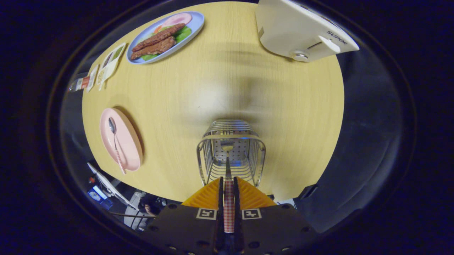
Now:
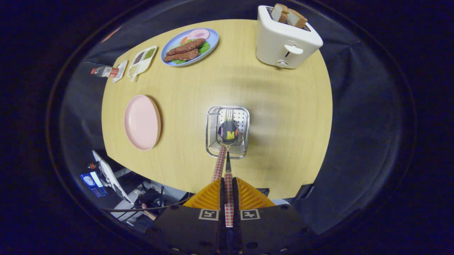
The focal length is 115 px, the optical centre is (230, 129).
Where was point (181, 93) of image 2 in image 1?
[156, 99]
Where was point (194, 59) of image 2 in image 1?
[169, 50]
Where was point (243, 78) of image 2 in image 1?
[243, 71]
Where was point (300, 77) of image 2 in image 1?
[314, 71]
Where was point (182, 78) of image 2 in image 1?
[155, 77]
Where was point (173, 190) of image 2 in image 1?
hidden
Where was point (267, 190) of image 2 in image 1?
[273, 195]
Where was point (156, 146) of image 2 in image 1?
[143, 164]
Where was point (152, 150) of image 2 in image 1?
[141, 169]
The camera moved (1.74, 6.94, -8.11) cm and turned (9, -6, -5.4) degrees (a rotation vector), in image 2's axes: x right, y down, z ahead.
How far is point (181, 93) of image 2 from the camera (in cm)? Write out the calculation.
Same point in image 1: (156, 99)
Lens distortion: too large to triangulate
Depth: about 29.8 cm
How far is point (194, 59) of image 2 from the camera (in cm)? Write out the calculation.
Same point in image 1: (169, 50)
Lens distortion: too large to triangulate
Depth: about 24.3 cm
